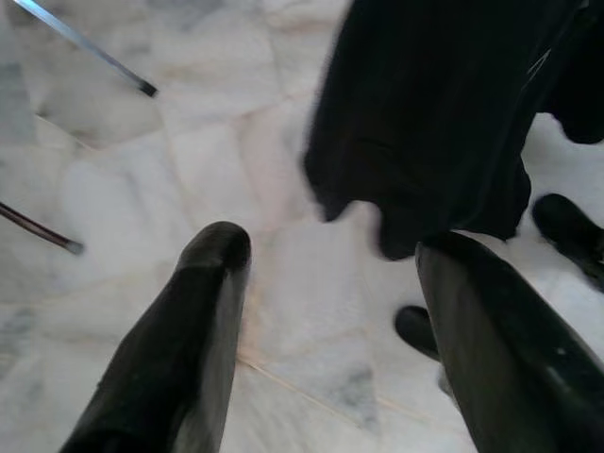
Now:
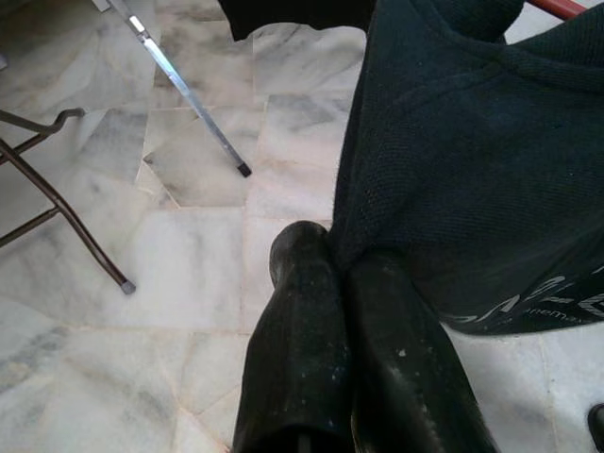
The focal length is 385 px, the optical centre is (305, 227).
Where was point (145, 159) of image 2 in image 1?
[38, 112]
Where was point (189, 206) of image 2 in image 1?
[105, 147]
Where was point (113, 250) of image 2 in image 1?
[45, 217]
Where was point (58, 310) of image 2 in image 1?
[14, 294]
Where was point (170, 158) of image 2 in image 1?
[65, 103]
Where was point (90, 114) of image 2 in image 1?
out of view
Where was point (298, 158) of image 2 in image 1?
[200, 57]
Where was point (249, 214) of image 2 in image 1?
[170, 133]
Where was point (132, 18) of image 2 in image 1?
out of view
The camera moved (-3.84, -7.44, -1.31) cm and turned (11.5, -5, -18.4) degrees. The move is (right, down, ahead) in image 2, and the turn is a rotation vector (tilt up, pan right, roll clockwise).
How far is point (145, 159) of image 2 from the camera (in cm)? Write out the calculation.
In image 1: (38, 112)
Lens distortion: small
With the camera's turn undone = (38, 112) rotated by (-11.5, 5, 18.4) degrees = (130, 130)
Disparity in y = 130 - 159 = -29 px
Pixels from centre = 130 - 227 = -97 px
Depth = (focal length · move down - pixels from centre · move ahead) / disparity = (385 · (-7.44) - (-97) · (-1.31)) / (-29) = (-2864.4 - 127.07) / (-29) = -2991.47 / (-29) = 103.2 cm
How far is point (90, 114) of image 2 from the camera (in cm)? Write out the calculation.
In image 1: out of view, so can't triangulate
Depth ≈ 112.9 cm
